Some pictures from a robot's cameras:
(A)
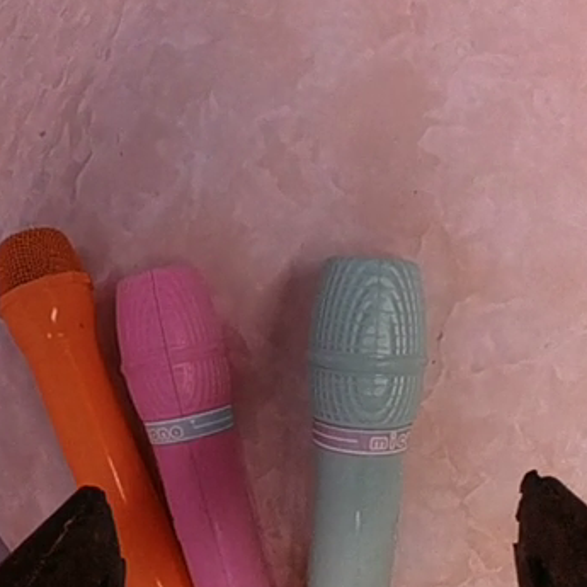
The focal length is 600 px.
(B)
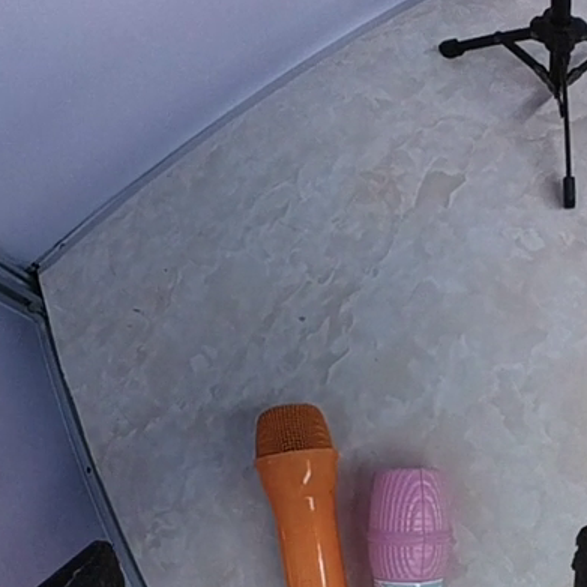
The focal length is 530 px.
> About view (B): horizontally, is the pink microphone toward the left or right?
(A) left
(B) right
(B)
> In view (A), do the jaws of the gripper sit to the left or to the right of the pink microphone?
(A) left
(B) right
(B)
